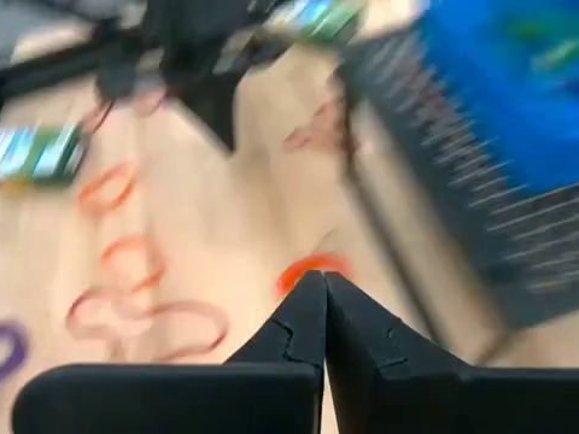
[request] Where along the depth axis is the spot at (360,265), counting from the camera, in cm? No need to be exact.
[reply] 33 cm
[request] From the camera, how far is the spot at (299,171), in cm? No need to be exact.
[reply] 40 cm
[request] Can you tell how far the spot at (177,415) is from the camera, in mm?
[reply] 34 mm
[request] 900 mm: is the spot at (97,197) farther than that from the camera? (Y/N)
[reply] N
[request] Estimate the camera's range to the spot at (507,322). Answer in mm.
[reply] 159 mm
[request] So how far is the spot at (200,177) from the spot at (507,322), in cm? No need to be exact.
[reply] 33 cm
